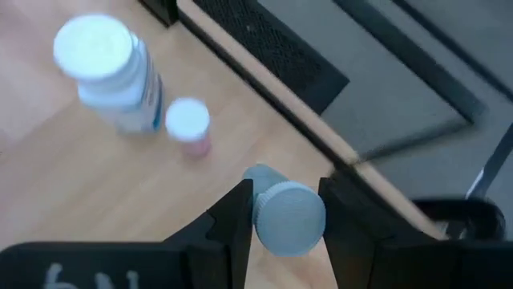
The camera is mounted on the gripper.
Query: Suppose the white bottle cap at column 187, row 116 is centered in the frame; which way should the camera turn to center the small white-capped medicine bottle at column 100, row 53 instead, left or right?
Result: left
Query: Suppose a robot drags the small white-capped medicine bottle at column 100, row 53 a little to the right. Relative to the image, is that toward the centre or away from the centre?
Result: toward the centre
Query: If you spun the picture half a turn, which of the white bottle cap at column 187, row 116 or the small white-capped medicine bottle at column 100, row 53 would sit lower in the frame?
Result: the small white-capped medicine bottle
